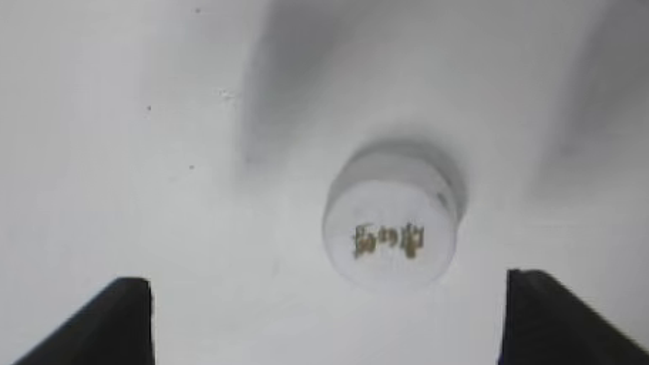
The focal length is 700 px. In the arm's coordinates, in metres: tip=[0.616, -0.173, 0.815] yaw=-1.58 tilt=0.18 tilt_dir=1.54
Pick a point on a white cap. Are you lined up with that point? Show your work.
White cap: at (392, 220)
Spot straight below the gripper: (350, 245)
Offset right in the image ≈ 0.009 m
Offset up in the image ≈ 0.005 m
Image right, in the arm's axes = (cos(yaw), sin(yaw)) = (cos(-1.58), sin(-1.58)) = (-0.009, -1.000)
Image up, in the arm's axes = (-sin(yaw), cos(yaw)) = (1.000, -0.009)
Move = offset right · image right + offset up · image up = 0.009 · (-0.009, -1.000) + 0.005 · (1.000, -0.009) = (0.005, -0.009) m
Goal = tip + move = (0.616, -0.173) + (0.005, -0.009) = (0.621, -0.182) m
Length of the move = √(0.005² + (-0.009)²) = 0.010 m
Lined up (within 0.02 m)? 0.010 < 0.02, so yes
